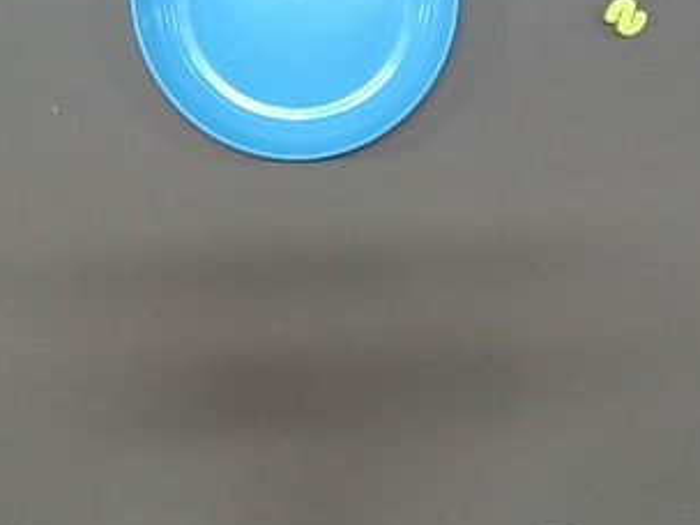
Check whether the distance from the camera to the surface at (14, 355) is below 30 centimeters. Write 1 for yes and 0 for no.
0
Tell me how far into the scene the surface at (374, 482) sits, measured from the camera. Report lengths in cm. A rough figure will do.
63 centimeters.
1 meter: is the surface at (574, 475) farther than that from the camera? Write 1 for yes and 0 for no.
0
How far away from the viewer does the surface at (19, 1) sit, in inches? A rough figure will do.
22 inches.
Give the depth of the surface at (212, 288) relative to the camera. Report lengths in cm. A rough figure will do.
60 centimeters.
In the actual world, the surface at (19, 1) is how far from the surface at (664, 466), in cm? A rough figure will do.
53 centimeters.
